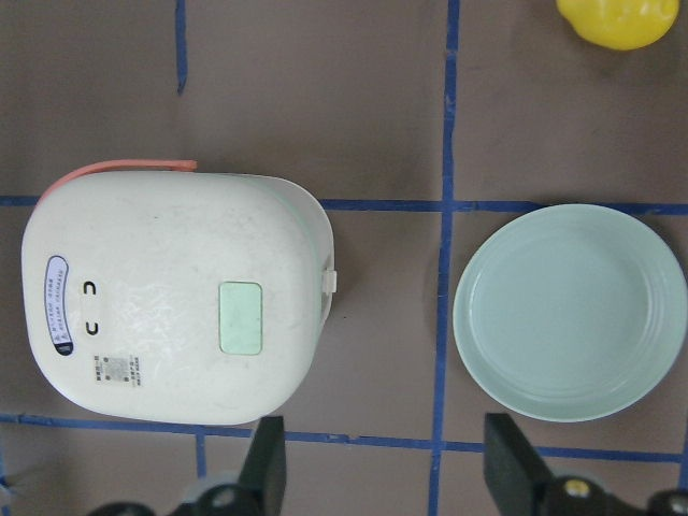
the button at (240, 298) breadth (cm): 2.5
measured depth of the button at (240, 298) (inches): 11.6
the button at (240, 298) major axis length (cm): 4.4
